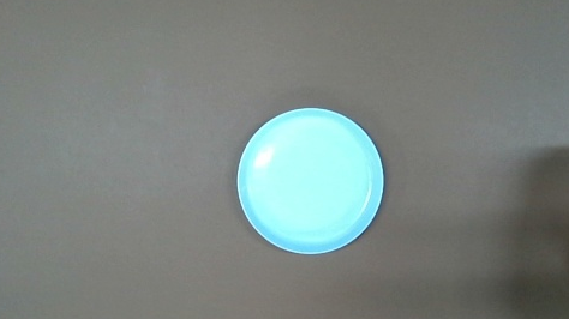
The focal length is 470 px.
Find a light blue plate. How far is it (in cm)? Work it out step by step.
Pixel: (311, 181)
Edges: (258, 129), (361, 232)
Size in pixels = √((361 - 258)² + (232 - 129)²) = 146 px
Real size ≈ 18.6 cm
Distance from the camera = focal length × real size / size in pixels = 470 × 18.6 / 146 = 59.9 cm
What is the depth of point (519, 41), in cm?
58.9
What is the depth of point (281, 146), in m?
0.60
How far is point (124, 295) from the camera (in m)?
0.63
